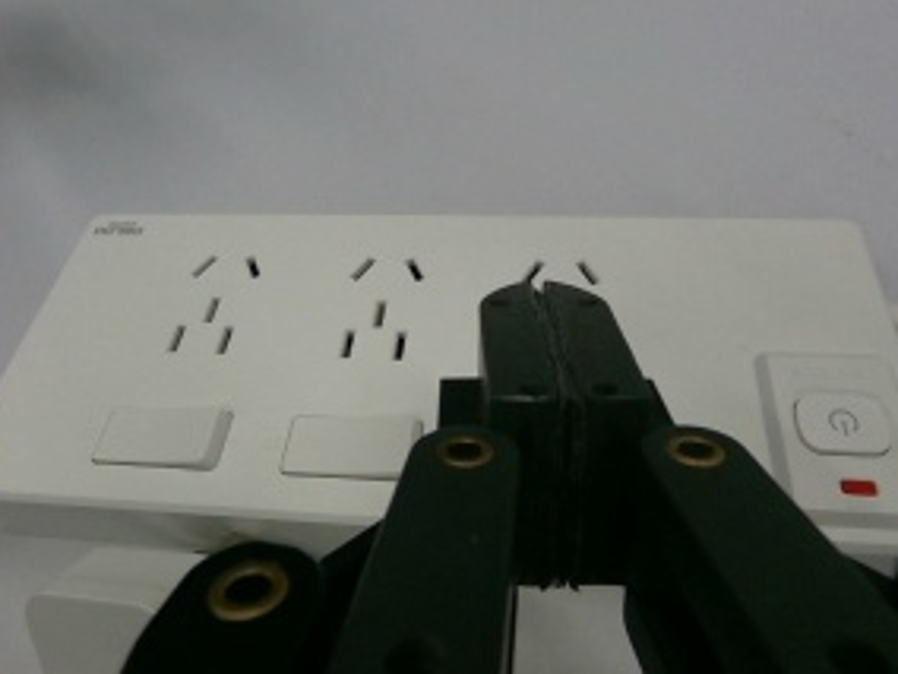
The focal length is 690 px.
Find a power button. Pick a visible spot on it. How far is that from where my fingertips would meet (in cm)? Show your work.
Where the fingertips would meet: pixel (530, 334), depth ≈ 11.2 cm
Power button: pixel (842, 425), depth ≈ 13.9 cm
Ahead = object depth − fingertip depth = 13.9 − 11.2 = 2.7 cm
Right of the fingertips ≈ 6.5 cm
Down from the fingertips ≈ 2.0 cm
Total distance = √(ahead² + right² + down²) = √(2.7² + 6.5² + 2.0²) = 7.3 cm
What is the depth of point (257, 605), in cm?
5.6
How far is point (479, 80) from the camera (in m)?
0.262
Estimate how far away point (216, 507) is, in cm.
14.1
